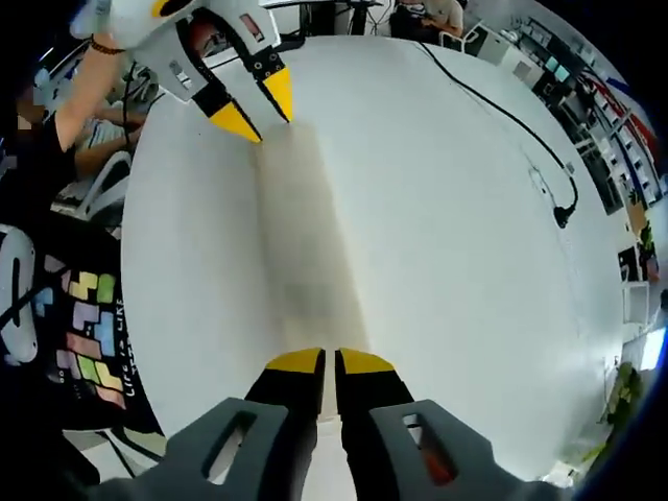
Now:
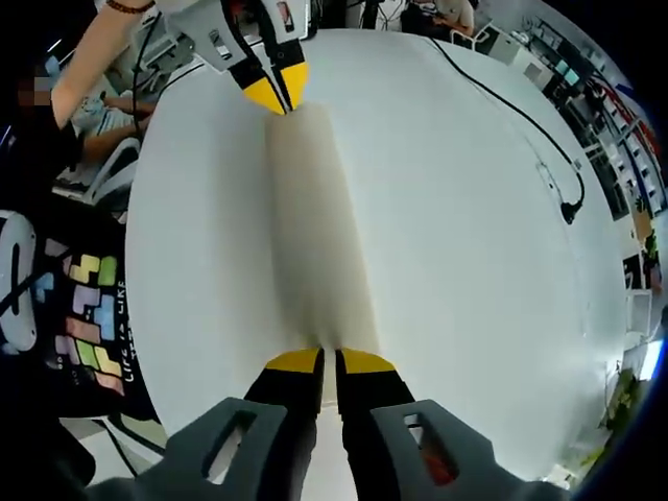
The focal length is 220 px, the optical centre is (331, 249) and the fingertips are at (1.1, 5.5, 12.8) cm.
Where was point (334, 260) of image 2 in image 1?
[322, 270]
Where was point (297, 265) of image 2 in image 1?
[288, 276]
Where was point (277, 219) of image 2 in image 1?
[266, 234]
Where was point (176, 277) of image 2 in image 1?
[173, 288]
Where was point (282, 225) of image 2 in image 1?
[272, 240]
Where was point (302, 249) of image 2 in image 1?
[291, 262]
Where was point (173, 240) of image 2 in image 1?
[168, 254]
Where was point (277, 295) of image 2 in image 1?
[270, 304]
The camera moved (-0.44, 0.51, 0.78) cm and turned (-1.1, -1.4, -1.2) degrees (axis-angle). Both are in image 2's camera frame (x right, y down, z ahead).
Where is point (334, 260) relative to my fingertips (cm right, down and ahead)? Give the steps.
Match in image 1: (322, 270)
Lens distortion: small
With the camera's turn undone = (322, 270) rotated by (1.1, 1.4, 1.2) degrees = (327, 266)
Disparity in x = 327 − 334 = -7 px, too small to triangulate
Depth ≈ 13.4 cm
Right of the camera = (x − centre x) × depth ÷ focal length = (334 − 331) × 13.4 ÷ 220 = 0.2 cm
Down from the camera = (y − centre y) × depth ÷ focal length = (260 − 249) × 13.4 ÷ 220 = 0.7 cm
From the fingertips = (right, down, depth) − fingertips = (0.2, 0.7, 13.4) − (1.1, 5.5, 12.8) = (-0.9, -4.8, 0.6) cm
Would closing now pinch that exact spot? no
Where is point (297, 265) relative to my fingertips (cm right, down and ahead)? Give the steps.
Match in image 1: (288, 276)
Lens distortion: small
With the camera's turn undone = (288, 276) rotated by (1.1, 1.4, 1.2) degrees = (293, 271)
Disparity in y = 271 − 265 = 6 px, too small to triangulate
Depth ≈ 13.5 cm
Right of the camera = (x − centre x) × depth ÷ focal length = (297 − 331) × 13.5 ÷ 220 = -2.1 cm
Down from the camera = (y − centre y) × depth ÷ focal length = (265 − 249) × 13.5 ÷ 220 = 1.0 cm
From the fingertips = (right, down, depth) − fingertips = (-2.1, 1.0, 13.5) − (1.1, 5.5, 12.8) = (-3.2, -4.5, 0.7) cm
Would closing now pinch that exact spot? no
